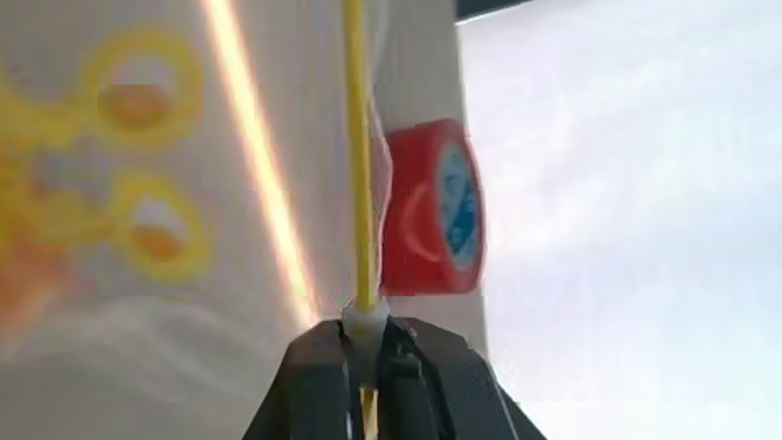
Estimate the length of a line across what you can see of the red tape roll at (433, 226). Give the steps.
Actual size ≈ 10.7 cm
Edge pixels: (433, 123), (433, 293)
Size in the image = 293 - 123 = 170 px
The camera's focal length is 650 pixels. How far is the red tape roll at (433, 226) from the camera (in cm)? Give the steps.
Distance = focal length * actual size / size in the image = 650 * 10.7 / 170 = 40.9 cm
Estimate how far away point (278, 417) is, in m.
0.07
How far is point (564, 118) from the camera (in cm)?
77.0
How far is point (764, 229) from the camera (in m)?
0.66
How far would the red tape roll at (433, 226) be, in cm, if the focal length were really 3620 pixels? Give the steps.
Distance = focal length * actual size / size in the image = 3620 * 10.7 / 170 = 227.8 cm
